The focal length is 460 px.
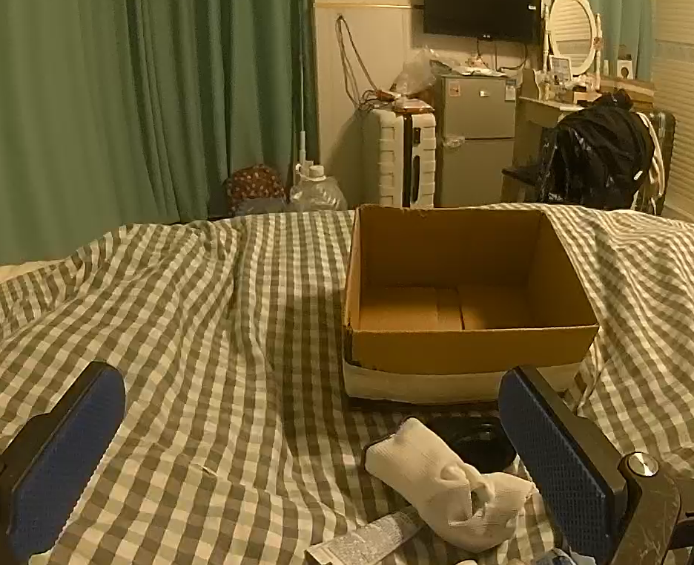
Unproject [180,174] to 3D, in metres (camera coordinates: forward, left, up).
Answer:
(2.270, 0.883, 0.568)

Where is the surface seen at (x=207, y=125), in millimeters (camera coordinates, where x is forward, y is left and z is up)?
(2225, 732, 821)

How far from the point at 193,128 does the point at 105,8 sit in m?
0.819

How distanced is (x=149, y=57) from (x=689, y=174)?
3.246m

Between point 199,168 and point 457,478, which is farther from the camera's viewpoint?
point 199,168

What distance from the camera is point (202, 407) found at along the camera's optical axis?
0.344 metres

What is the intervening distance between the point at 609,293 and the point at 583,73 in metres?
2.379

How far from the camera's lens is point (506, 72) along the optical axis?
89.19 inches

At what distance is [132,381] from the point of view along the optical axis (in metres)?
0.313

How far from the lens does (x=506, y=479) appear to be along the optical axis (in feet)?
0.921

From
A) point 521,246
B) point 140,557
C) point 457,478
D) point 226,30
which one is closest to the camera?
point 140,557

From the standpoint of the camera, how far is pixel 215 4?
192.6 centimetres

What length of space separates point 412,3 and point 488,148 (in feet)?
2.854

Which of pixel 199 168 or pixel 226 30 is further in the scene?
pixel 199 168

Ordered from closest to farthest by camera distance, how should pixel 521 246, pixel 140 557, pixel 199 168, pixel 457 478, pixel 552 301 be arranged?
pixel 140 557, pixel 457 478, pixel 552 301, pixel 521 246, pixel 199 168

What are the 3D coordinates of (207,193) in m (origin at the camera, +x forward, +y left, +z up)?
(2.382, 0.762, 0.480)

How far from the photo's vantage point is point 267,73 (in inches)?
86.23

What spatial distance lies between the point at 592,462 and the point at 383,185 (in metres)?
2.031

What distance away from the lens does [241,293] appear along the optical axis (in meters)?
0.504

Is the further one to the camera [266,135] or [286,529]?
[266,135]

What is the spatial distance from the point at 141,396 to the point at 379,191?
6.122ft

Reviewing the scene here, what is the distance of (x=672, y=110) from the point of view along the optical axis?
228.0cm

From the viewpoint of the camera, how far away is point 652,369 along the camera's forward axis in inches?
13.87
